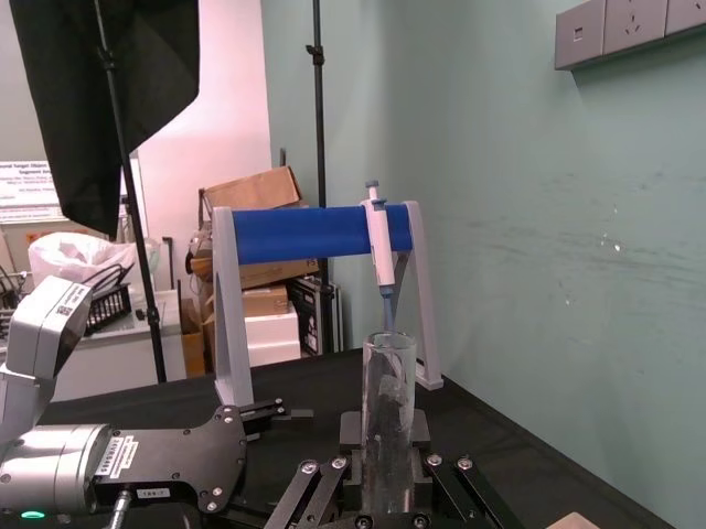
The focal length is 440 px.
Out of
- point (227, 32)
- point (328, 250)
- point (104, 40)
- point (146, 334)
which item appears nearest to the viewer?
point (328, 250)

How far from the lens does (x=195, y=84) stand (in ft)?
3.691

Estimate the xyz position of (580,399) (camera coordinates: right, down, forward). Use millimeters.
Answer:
(412, 236, 795)

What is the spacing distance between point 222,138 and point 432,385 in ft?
7.415

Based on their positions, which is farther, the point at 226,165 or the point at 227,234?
the point at 226,165

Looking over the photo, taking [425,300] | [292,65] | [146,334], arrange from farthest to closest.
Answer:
[292,65] → [146,334] → [425,300]

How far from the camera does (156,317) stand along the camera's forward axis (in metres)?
1.050

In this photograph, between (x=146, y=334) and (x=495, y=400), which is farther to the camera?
(x=146, y=334)

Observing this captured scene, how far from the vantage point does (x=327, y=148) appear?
1763 mm

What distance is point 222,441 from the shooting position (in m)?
0.313

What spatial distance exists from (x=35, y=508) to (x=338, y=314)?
1.492 metres

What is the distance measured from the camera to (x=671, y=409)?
2.135ft

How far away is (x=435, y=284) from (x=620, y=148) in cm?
59.2

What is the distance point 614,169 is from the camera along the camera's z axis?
687mm

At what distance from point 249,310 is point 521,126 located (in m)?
1.254

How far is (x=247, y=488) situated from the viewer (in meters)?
0.452

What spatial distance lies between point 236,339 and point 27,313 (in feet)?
1.019

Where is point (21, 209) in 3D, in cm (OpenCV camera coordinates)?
(-176.8, -32.5, 226.5)

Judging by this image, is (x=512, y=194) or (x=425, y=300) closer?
(x=425, y=300)

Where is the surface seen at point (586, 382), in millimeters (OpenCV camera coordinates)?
(414, 202, 781)

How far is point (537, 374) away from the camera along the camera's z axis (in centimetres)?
88.6

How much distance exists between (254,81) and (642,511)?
8.651 ft

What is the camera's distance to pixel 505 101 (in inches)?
34.52
